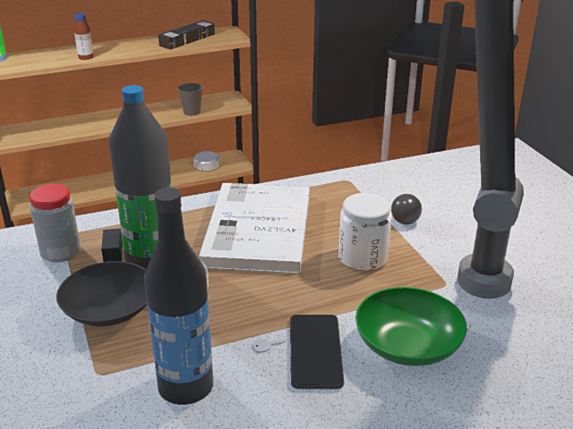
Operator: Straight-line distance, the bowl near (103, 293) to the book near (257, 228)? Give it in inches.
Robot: 11.3 inches
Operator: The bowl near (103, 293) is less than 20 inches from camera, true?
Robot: no
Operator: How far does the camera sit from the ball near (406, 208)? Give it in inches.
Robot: 51.6 inches
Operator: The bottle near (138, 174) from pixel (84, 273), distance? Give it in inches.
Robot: 7.4 inches
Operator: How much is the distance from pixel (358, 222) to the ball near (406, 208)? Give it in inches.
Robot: 6.6 inches
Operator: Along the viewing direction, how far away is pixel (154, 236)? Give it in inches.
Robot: 46.1 inches
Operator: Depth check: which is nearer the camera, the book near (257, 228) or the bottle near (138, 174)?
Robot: the bottle
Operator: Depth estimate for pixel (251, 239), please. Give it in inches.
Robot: 49.7 inches
